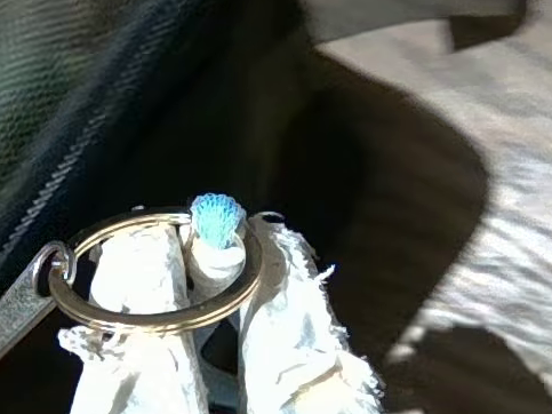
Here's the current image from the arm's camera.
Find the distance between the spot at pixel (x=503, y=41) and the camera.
273 millimetres
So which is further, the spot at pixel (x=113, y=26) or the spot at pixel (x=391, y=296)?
the spot at pixel (x=391, y=296)
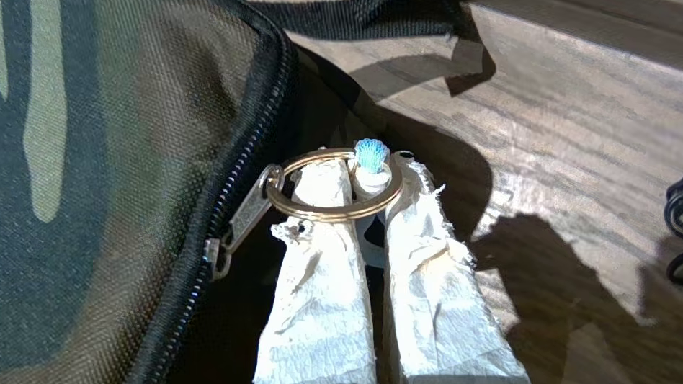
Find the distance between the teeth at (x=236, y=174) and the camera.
119 millimetres
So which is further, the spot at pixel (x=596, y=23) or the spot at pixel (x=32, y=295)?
the spot at pixel (x=596, y=23)
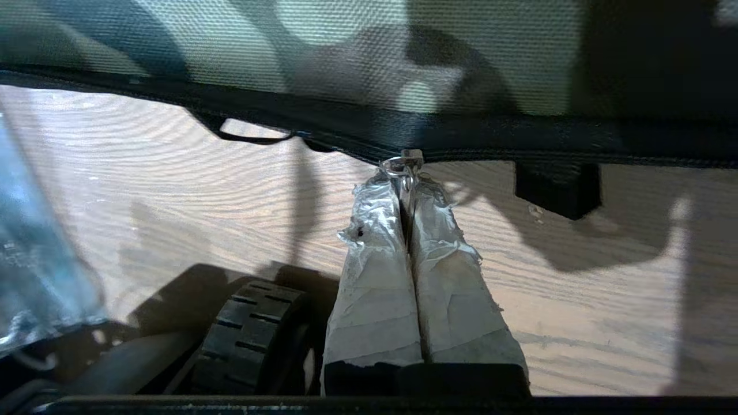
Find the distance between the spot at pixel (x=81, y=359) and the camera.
621 millimetres
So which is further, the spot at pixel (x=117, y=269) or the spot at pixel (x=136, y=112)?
the spot at pixel (x=117, y=269)
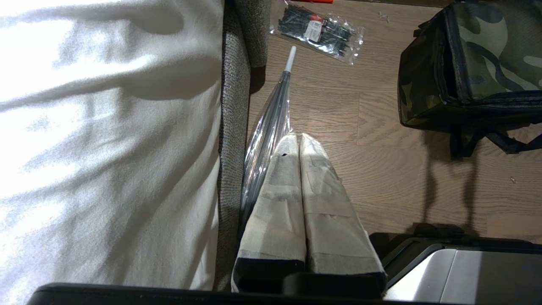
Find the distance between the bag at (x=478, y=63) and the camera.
488 millimetres
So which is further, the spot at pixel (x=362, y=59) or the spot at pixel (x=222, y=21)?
the spot at pixel (x=362, y=59)
